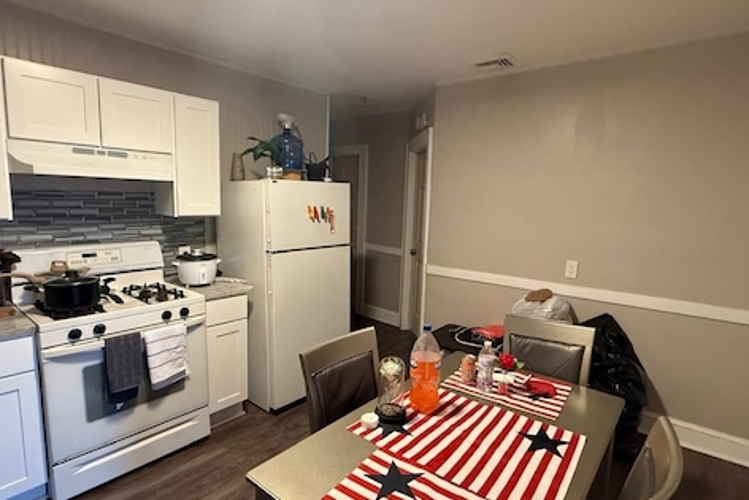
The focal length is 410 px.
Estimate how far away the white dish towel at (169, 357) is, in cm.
211.7
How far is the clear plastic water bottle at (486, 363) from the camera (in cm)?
158.5
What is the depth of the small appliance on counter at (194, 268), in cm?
259.2
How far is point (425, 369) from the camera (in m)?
1.411
